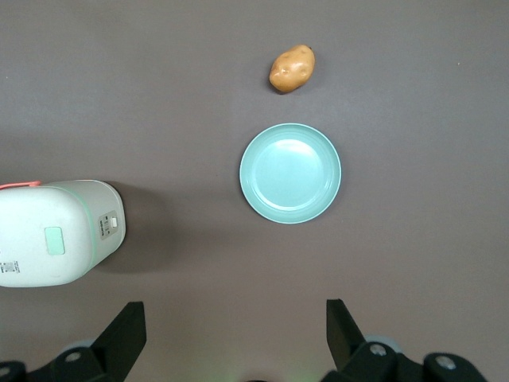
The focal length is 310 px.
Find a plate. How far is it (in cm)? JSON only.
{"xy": [291, 173], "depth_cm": 61.4}
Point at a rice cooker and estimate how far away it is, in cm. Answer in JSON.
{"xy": [56, 235], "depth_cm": 47.1}
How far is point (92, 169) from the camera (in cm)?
63.5
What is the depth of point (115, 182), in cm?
63.8
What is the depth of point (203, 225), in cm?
64.5
